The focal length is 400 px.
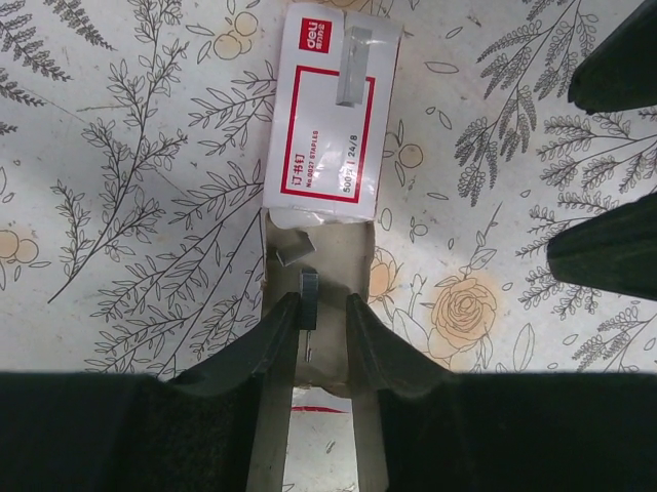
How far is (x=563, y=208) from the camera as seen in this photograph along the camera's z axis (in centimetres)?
15.9

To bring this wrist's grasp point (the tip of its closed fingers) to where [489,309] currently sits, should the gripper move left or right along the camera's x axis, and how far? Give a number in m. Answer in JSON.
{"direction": "right", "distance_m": 0.067}

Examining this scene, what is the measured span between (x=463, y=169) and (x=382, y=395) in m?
0.12

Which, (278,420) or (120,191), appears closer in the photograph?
(278,420)

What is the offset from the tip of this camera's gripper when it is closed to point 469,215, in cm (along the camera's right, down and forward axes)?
(5.8, -3.2, 0.6)

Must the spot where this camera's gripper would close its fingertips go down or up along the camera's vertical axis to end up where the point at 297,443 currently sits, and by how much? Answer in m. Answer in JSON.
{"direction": "down", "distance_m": 0.057}

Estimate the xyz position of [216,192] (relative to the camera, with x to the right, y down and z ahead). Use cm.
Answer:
(-4.2, -2.1, 14.5)

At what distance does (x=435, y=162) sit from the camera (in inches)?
5.98

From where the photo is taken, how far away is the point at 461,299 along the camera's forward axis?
0.16 metres

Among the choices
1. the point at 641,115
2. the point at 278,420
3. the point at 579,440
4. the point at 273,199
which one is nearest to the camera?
the point at 579,440

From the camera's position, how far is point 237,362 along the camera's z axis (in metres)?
0.08

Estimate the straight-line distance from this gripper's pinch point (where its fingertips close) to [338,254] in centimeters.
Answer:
1.8

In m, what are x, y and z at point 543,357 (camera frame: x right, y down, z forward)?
(0.088, 0.044, 0.164)

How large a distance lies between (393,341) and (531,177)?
101 millimetres

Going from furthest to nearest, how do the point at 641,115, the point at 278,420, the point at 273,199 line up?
1. the point at 641,115
2. the point at 273,199
3. the point at 278,420

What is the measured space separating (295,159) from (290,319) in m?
0.05

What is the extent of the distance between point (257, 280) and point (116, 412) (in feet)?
0.39

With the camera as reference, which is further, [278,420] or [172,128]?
[172,128]

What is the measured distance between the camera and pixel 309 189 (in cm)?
13.5

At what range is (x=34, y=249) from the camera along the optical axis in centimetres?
14.0

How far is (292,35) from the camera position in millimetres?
131

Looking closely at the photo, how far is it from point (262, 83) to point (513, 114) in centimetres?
9.6

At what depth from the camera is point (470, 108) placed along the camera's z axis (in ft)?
0.50

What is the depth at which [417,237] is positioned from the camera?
154 mm

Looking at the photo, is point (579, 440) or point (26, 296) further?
point (26, 296)

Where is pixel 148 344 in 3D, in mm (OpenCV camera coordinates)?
(-68, 35, 147)

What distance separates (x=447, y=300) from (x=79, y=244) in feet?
0.46
